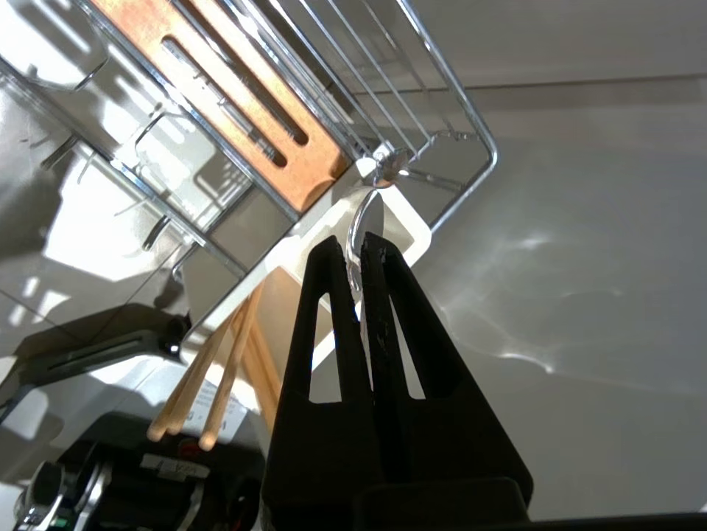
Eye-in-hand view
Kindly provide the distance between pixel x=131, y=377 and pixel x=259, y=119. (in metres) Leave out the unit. 0.488
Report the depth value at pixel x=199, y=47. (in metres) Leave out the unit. 0.218
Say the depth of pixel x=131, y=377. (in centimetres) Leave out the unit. 59.8
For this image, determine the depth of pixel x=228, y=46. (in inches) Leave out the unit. 8.8
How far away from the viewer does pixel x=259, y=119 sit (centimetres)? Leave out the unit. 23.2
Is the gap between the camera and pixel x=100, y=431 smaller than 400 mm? No.
